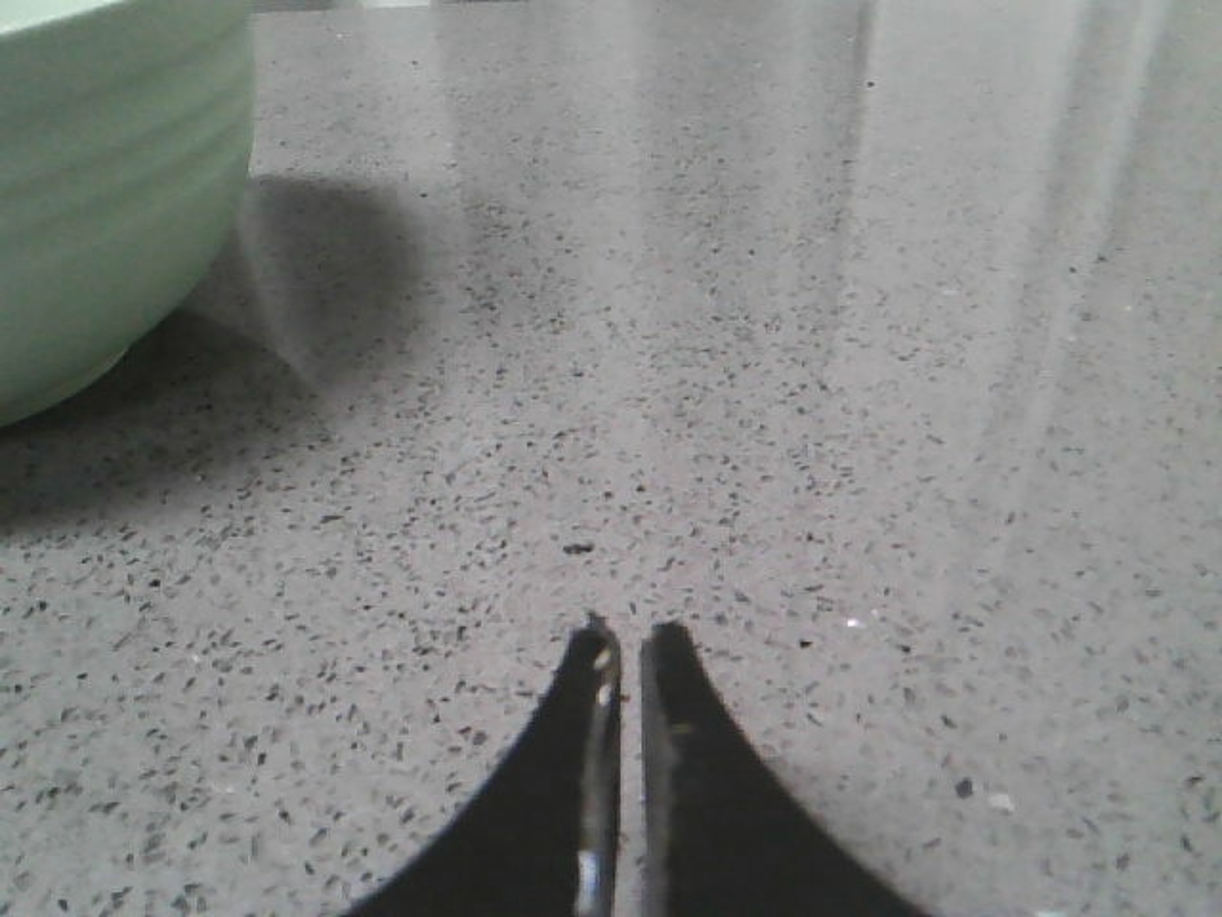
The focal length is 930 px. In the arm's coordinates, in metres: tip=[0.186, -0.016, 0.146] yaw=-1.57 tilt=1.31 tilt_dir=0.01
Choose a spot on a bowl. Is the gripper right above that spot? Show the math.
Bowl: pixel (96, 191)
Going straight down, the gripper lands at: (642, 857)
Offset right in the image: about -0.098 m
Offset up in the image: about 0.103 m
Image right, in the arm's axes = (cos(yaw), sin(yaw)) = (cos(-1.57), sin(-1.57)) = (0.001, -1.000)
Image up, in the arm's axes = (-sin(yaw), cos(yaw)) = (1.000, 0.001)
Move = offset right * image right + offset up * image up = -0.098 * (0.001, -1.000) + 0.103 * (1.000, 0.001) = (0.103, 0.098) m
Target = tip + move = (0.186, -0.016) + (0.103, 0.098) = (0.289, 0.082) m
Distance to move = sqrt(0.103^2 + 0.098^2) = 0.142 m
Lined up (within 0.02 m)? 0.142 >= 0.02, so no
